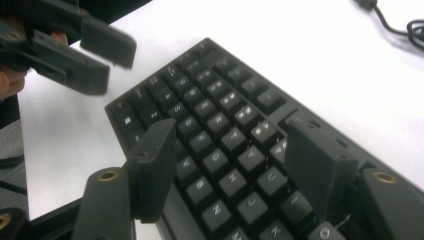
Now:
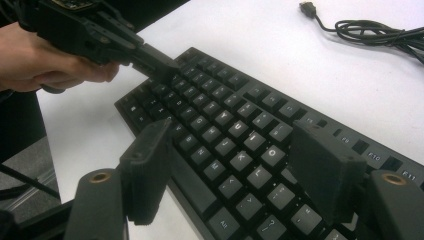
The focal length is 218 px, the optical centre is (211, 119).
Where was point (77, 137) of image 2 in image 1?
[58, 145]
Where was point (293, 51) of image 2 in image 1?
[342, 57]
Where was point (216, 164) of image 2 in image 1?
[237, 235]
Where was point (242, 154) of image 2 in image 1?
[277, 226]
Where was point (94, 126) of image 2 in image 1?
[79, 132]
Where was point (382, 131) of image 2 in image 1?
out of view
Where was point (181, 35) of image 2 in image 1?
[193, 16]
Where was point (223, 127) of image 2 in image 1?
[248, 172]
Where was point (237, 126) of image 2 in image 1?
[269, 175]
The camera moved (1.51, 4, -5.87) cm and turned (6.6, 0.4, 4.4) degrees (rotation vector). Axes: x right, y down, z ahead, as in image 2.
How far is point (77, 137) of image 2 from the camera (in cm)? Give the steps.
Match in image 1: (58, 145)
Lens distortion: small
With the camera's turn undone = (58, 145) rotated by (-6.6, -0.4, -4.4) degrees = (56, 183)
Parallax in y = 183 - 137 = 46 px
Pixels from centre = 183 - 119 = 64 px
Depth = (focal length * move down - pixels from centre * move ahead) / parallax = (218 * 4 - 64 * (-5.87)) / 46 = (872 - (-375.68)) / 46 = 1247.68 / 46 = 27.1 cm
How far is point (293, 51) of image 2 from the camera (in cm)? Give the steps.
Match in image 1: (342, 57)
Lens distortion: small
With the camera's turn undone = (342, 57) rotated by (-6.6, -0.4, -4.4) degrees = (332, 74)
Parallax in x = 332 - 293 = 39 px
Pixels from centre = 332 - 211 = 121 px
Depth = (focal length * move right - pixels from centre * move ahead) / parallax = (218 * 1.51 - 121 * (-5.87)) / 39 = (329.18 - (-710.27)) / 39 = 1039.45 / 39 = 26.7 cm
